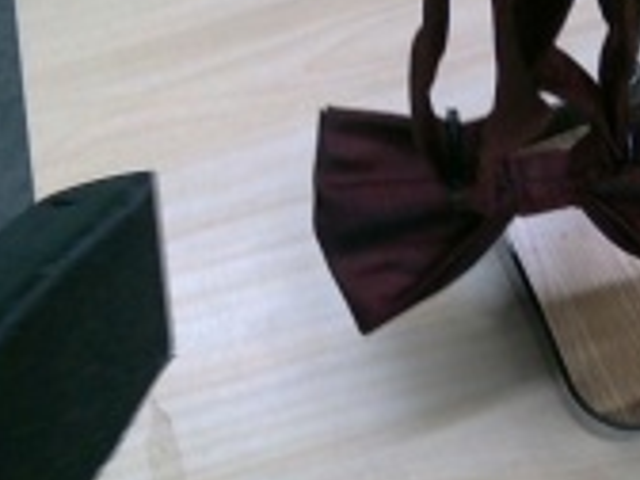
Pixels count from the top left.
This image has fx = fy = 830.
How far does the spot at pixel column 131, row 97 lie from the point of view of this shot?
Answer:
31.4 cm
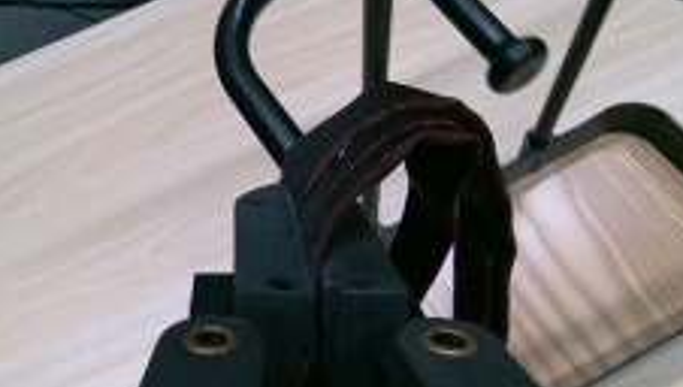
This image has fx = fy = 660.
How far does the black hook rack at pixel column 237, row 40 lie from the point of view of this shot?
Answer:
14.0 cm
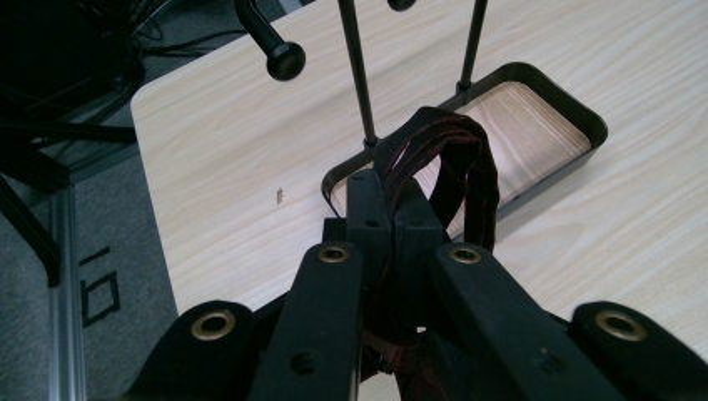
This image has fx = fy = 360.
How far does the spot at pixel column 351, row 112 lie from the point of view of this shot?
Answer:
34.1 cm
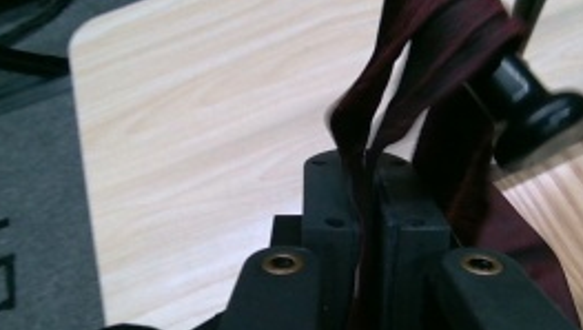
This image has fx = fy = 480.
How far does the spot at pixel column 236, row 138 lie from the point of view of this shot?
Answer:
29.7 cm
